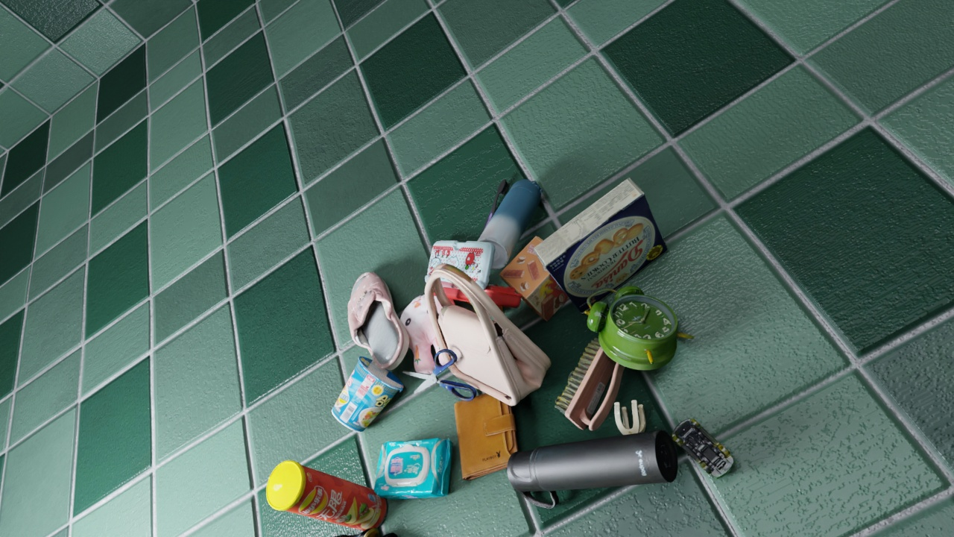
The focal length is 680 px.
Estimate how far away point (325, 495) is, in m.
1.042
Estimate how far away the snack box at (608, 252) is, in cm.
107.8
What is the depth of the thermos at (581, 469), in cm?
96.9
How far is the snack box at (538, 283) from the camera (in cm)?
116.3
